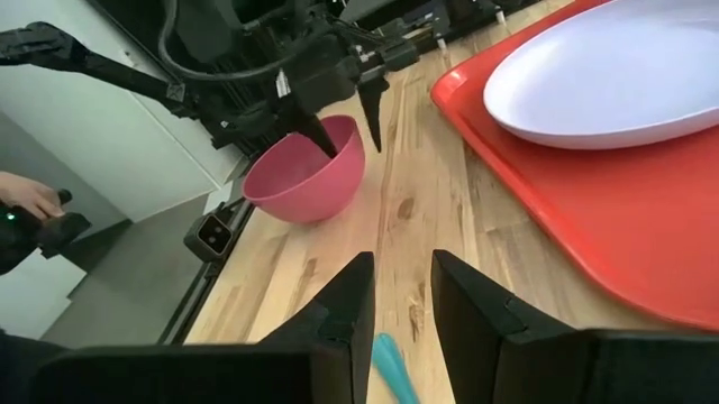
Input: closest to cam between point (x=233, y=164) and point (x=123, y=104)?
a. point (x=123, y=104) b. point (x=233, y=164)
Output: a.
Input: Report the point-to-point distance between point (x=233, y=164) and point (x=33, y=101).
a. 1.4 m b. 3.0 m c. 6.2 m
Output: a.
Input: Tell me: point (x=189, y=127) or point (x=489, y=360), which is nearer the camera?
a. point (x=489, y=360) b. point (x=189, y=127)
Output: a.
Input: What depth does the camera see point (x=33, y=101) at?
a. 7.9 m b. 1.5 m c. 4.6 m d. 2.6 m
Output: d.
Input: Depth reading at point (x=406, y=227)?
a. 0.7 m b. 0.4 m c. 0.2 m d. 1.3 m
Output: b.
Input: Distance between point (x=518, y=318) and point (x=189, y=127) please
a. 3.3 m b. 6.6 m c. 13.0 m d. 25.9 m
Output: a.
